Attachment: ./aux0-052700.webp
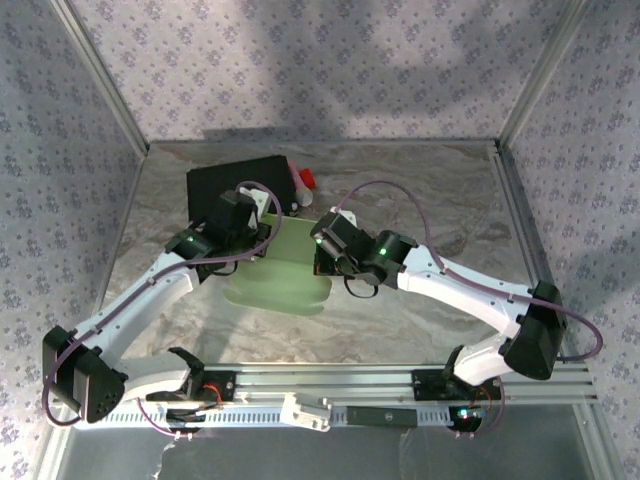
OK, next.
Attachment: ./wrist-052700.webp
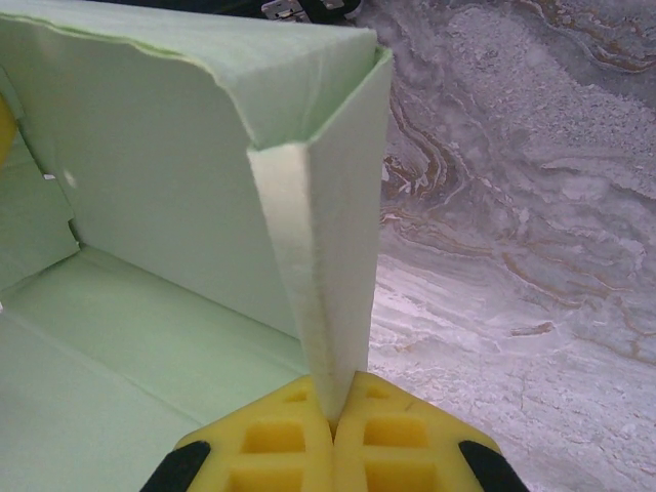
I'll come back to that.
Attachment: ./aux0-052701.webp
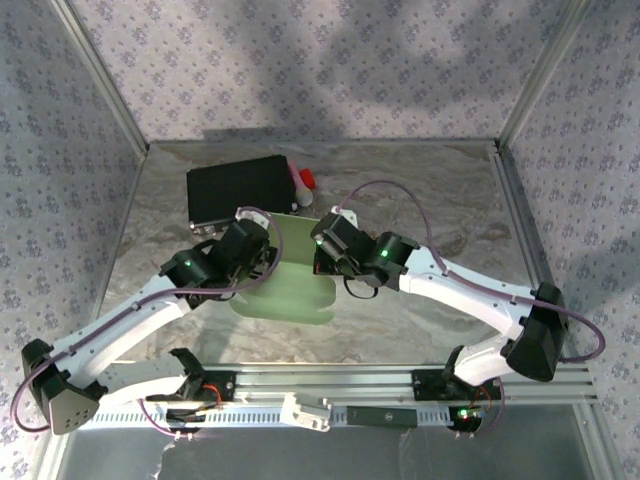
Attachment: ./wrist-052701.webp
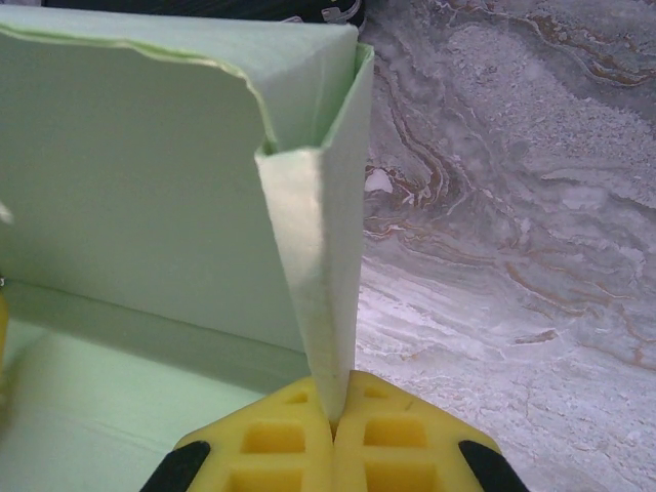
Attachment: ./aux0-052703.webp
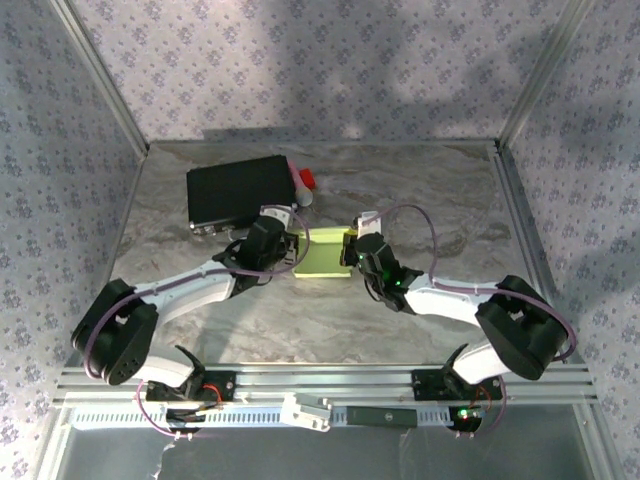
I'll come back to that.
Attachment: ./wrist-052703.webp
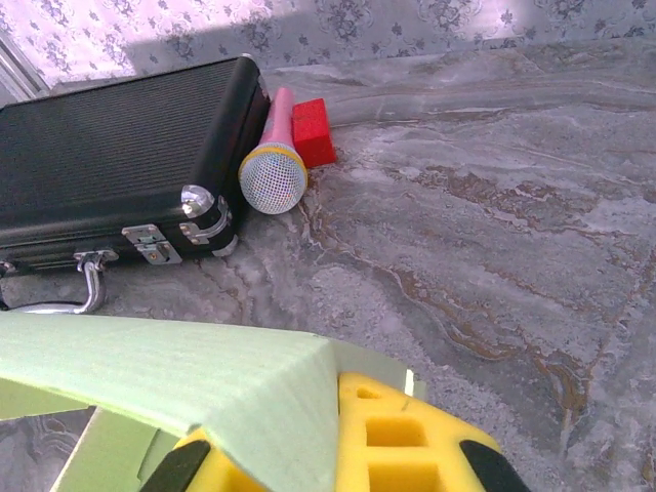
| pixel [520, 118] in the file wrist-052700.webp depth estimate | 260 millimeters |
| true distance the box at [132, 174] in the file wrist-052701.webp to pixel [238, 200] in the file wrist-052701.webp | 33 millimeters |
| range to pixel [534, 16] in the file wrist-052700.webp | 264 millimeters |
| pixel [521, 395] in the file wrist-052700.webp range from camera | 243 millimeters |
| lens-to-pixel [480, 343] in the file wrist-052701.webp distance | 260 millimeters |
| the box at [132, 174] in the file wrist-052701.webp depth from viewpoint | 113 millimeters |
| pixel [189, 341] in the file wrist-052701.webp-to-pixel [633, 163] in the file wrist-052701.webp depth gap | 105 millimeters |
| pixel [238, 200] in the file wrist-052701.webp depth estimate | 108 millimeters |
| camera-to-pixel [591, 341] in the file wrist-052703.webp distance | 206 millimeters |
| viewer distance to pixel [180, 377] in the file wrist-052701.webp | 130 millimeters |
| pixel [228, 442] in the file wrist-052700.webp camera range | 64 millimeters |
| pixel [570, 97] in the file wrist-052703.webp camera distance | 334 millimeters |
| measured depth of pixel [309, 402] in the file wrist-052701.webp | 78 millimeters |
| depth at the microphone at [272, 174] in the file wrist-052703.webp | 284 millimeters |
